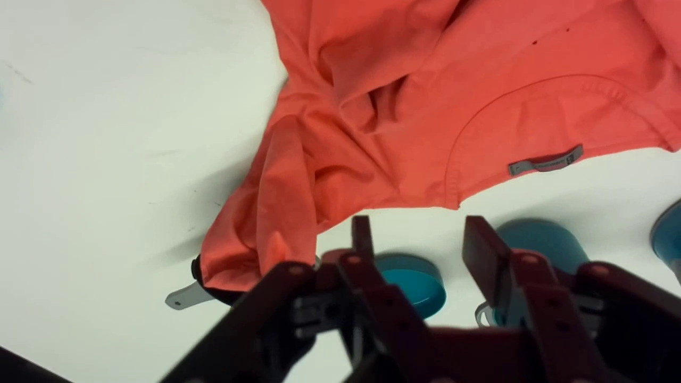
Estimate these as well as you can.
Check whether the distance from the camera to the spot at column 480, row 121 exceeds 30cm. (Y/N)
Y.
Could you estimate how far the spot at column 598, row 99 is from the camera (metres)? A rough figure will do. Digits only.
0.34
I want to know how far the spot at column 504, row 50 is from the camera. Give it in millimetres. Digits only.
307
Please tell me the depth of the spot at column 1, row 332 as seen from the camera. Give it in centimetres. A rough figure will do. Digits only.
64
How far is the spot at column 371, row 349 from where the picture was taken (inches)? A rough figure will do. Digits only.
4
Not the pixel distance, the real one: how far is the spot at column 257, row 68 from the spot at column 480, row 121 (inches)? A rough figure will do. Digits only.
8
